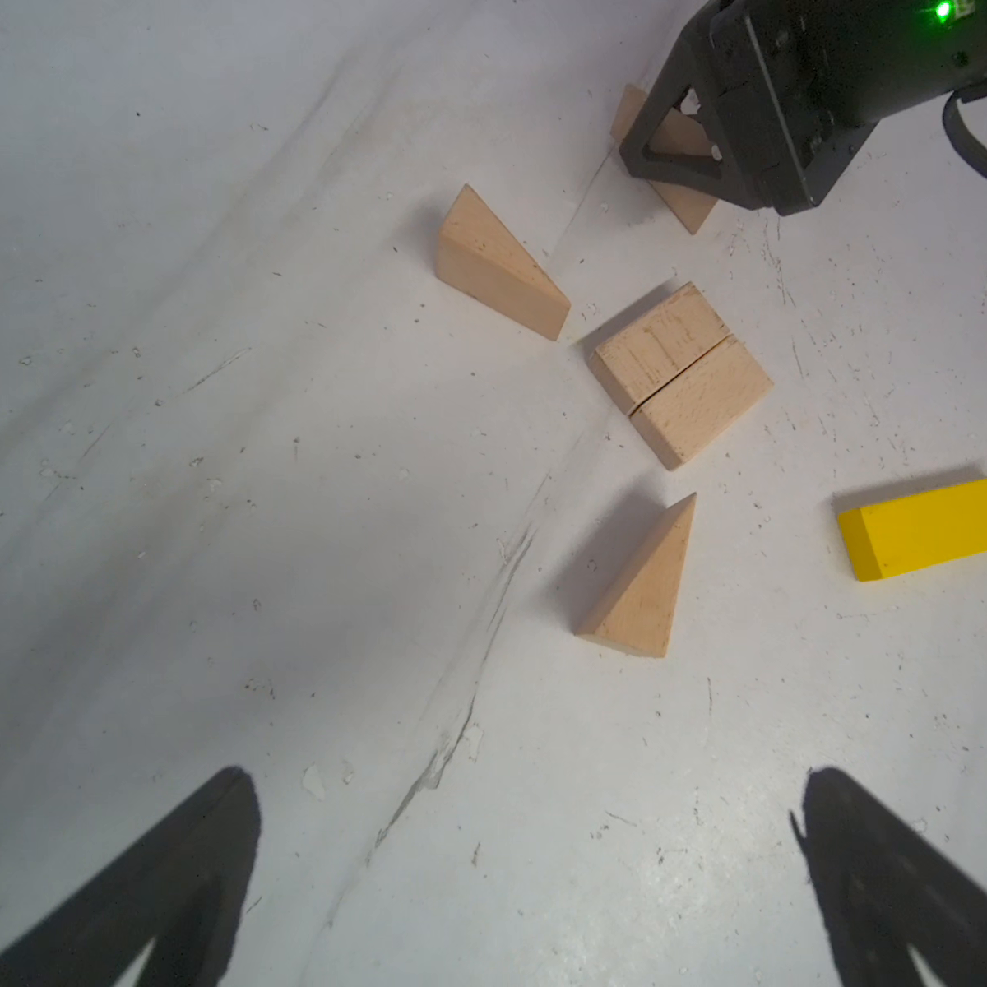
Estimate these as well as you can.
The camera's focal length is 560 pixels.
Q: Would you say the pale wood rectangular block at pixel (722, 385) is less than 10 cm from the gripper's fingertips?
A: no
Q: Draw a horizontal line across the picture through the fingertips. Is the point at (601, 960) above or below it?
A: below
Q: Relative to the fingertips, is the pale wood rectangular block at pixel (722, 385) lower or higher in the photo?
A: higher
